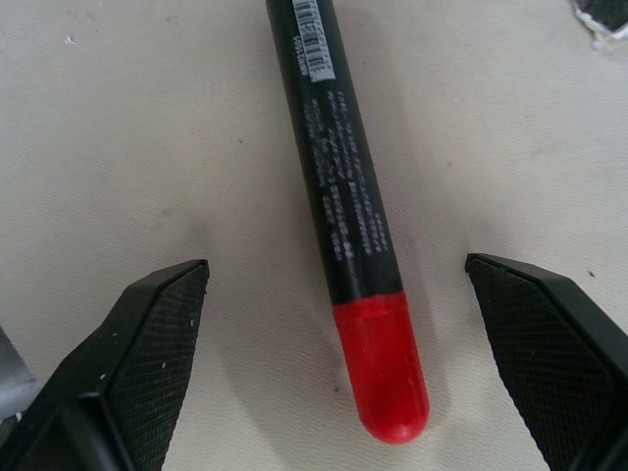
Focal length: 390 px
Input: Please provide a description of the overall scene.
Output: A dark, pen-like object with a rounded red end, a barcode and small pale printing lies on a light, slightly speckled surface. Two black gripper fingers with textured inner faces extend into view on either side of it. Parts of other items are visible at the left edge and in the upper right corner.
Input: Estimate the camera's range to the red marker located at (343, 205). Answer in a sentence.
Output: It's 91 millimeters away.
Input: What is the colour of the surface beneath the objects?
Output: Off-white or light beige.
